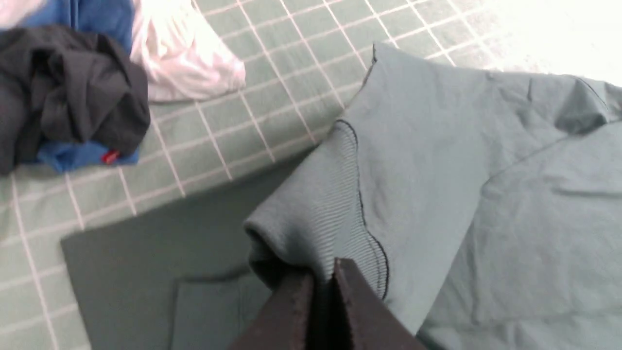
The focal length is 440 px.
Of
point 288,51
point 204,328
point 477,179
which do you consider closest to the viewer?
point 204,328

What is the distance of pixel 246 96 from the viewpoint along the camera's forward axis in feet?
1.551

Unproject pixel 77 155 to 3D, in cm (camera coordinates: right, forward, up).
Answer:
(-22.2, 41.4, 2.3)

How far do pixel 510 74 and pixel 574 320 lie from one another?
260 millimetres

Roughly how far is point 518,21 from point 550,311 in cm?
34.4

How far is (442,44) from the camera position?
519 mm

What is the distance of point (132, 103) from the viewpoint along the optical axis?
0.412 meters

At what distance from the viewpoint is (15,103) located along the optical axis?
38.2cm

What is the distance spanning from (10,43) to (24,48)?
0.049ft

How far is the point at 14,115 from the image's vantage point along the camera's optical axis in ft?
1.251

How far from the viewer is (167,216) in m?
0.406

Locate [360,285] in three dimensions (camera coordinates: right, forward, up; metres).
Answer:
(0.010, 0.098, -0.023)

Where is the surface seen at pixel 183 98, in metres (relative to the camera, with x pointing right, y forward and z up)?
(-0.137, 0.465, 0.086)

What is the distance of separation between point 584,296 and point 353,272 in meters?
0.409

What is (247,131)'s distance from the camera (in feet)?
1.494

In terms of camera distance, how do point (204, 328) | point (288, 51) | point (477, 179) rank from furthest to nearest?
1. point (288, 51)
2. point (477, 179)
3. point (204, 328)

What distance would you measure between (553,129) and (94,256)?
0.474m

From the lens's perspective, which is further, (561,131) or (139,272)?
(561,131)

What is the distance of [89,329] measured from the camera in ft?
1.229

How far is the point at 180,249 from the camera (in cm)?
39.5

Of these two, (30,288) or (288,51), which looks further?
(288,51)

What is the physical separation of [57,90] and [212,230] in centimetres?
17.8
